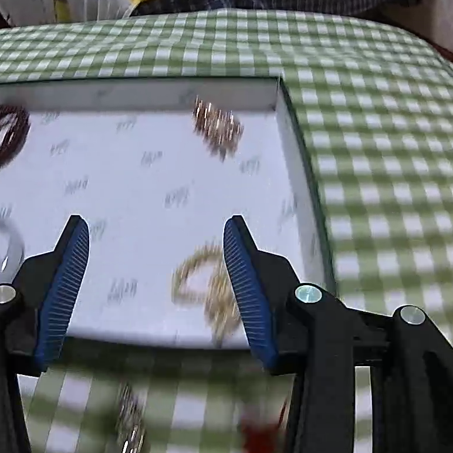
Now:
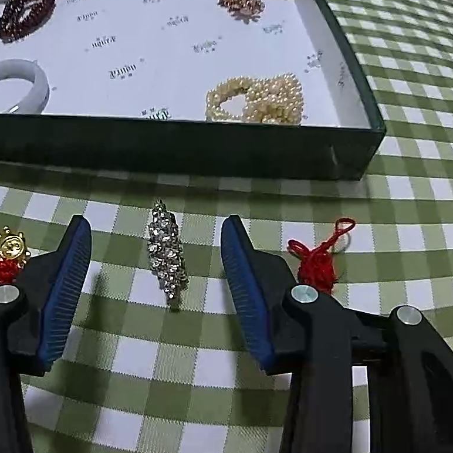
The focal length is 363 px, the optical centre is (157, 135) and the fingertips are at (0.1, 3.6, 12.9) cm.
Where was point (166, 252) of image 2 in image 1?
[131, 435]
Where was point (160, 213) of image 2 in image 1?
[126, 398]
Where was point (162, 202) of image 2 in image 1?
[129, 384]
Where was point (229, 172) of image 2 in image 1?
[191, 353]
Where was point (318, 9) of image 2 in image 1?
[296, 145]
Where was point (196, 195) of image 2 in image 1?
[159, 376]
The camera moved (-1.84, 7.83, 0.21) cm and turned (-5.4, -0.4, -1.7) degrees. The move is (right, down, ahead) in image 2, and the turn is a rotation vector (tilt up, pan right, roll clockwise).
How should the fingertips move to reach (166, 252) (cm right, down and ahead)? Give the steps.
Match in image 1: (131, 435)
Lens distortion: too large to triangulate
Estimated depth: about 13.7 cm
Right of the camera: about 0.3 cm
Down from the camera: about 4.6 cm
Offset = (right, down, depth) - fingertips = (0.3, 4.6, 13.7) - (0.1, 3.6, 12.9) = (0.2, 1.0, 0.8) cm
Between the fingers? maybe
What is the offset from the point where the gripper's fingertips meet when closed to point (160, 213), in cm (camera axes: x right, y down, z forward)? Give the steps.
Match in image 1: (126, 398)
Lens distortion: too large to triangulate
Estimated depth: about 15.1 cm
Right of the camera = (x - centre x) * depth / focal length = (160 - 157) * 15.1 / 363 = 0.1 cm
Down from the camera = (y - centre y) * depth / focal length = (213 - 135) * 15.1 / 363 = 3.2 cm
Offset = (right, down, depth) - fingertips = (0.1, 3.2, 15.1) - (0.1, 3.6, 12.9) = (0.0, -0.4, 2.2) cm
Between the fingers? no
